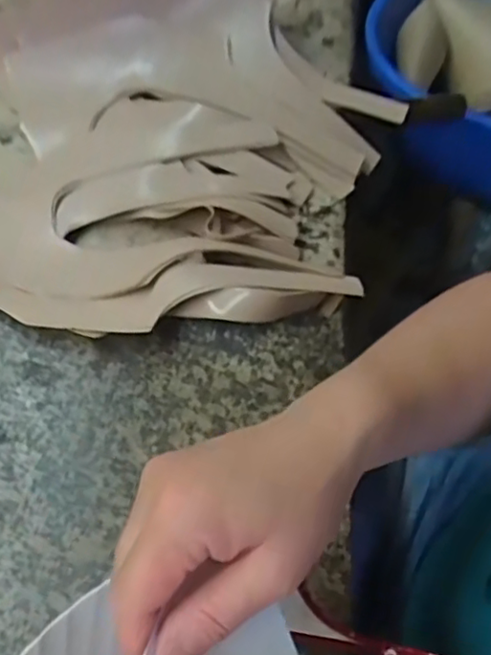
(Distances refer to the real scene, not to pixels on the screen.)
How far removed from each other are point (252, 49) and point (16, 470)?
17.34 inches

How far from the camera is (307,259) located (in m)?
0.512

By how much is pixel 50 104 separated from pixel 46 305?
27.7 centimetres

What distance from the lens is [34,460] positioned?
386 mm

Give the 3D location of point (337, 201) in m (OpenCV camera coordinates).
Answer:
(0.075, -0.103, 0.552)

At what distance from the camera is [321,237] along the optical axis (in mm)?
530

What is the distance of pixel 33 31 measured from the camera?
600mm

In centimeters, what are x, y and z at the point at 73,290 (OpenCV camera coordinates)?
(-12.7, -2.7, 44.8)

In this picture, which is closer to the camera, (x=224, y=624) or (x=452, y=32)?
(x=224, y=624)

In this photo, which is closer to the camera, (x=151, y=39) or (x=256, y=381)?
(x=256, y=381)

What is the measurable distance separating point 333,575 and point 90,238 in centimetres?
32.5

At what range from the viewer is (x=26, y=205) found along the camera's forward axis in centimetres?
52.2

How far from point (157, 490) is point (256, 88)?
1.509 feet

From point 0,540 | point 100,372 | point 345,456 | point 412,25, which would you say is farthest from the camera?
point 412,25

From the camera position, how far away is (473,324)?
36.8 cm

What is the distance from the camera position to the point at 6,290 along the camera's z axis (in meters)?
0.449

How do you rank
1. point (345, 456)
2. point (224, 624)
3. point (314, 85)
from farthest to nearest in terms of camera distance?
point (314, 85) > point (345, 456) > point (224, 624)

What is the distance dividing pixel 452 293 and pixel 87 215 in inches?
11.50

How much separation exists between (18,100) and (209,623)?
21.84 inches

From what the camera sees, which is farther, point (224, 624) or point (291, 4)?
point (291, 4)

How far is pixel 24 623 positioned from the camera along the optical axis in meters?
0.330

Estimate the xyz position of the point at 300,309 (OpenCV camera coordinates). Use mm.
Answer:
(38, -11, 457)

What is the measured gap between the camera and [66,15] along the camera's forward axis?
0.588m
